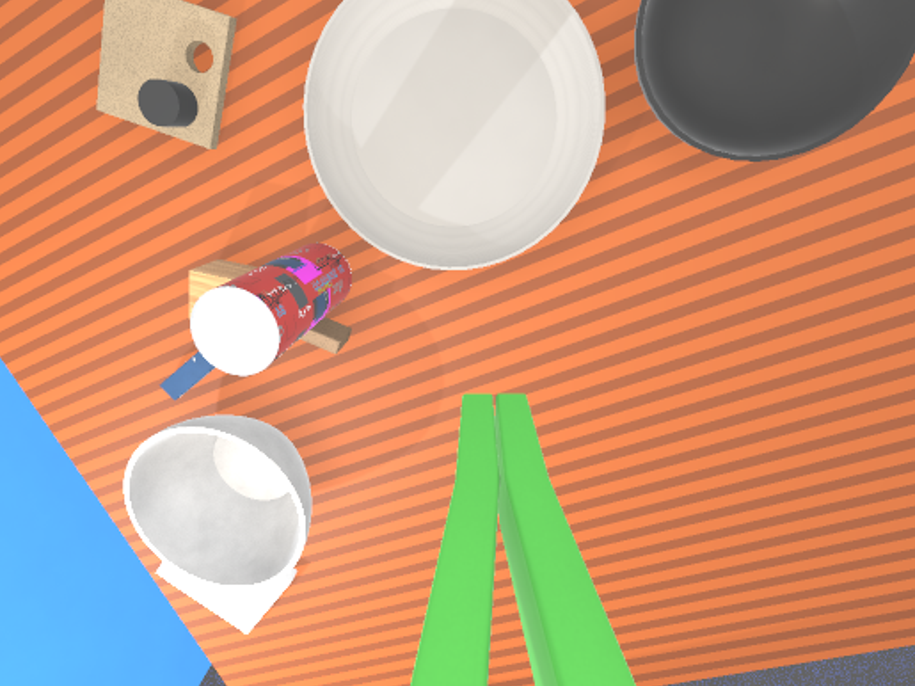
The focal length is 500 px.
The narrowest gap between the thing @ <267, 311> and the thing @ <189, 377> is 93 millimetres.
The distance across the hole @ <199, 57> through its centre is 21 millimetres.
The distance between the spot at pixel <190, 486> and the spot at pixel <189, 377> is 106 millimetres.
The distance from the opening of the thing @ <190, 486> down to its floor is 66 millimetres.
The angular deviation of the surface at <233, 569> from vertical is 14 deg.
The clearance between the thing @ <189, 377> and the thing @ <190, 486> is 28 millimetres.
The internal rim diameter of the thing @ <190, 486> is 146 millimetres.
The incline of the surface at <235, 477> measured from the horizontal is 1 deg.
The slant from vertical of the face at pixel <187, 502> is 29 deg.
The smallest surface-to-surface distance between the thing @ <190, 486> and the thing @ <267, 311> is 92 millimetres.
